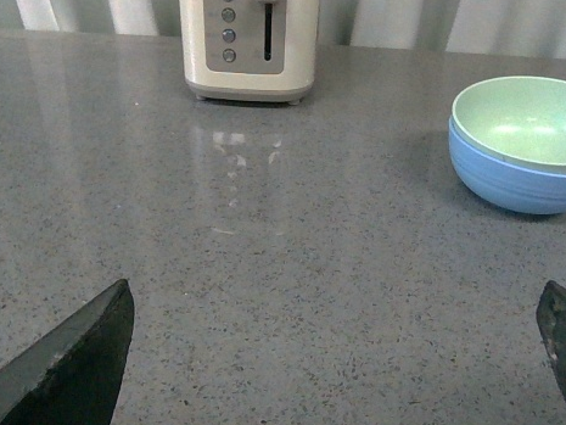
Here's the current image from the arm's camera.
Work out how far pixel (516, 227) is from pixel (301, 31). Answer in cm. Answer in JSON.
Answer: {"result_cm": 28.7}
Determine whether pixel (91, 130) or pixel (97, 7) is closer to the camera. Answer in JSON.
Answer: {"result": "pixel (91, 130)"}
I'm trying to tell which is farther from the camera, pixel (534, 197) or pixel (301, 31). Answer in JSON.
Answer: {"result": "pixel (301, 31)"}
Next, the distance between pixel (97, 7) and pixel (158, 238). Answer in cm. Answer in JSON.
Answer: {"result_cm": 60.6}
Please give distance of pixel (179, 266) from pixel (534, 197). Answer in cm. Answer in JSON.
Answer: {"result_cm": 26.2}
What distance is pixel (516, 227) from the camera at, in cm? Answer in JSON.
Answer: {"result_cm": 37.9}
How far from the camera would you say pixel (179, 266) is, in cm? Answer in JSON.
Answer: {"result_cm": 33.0}
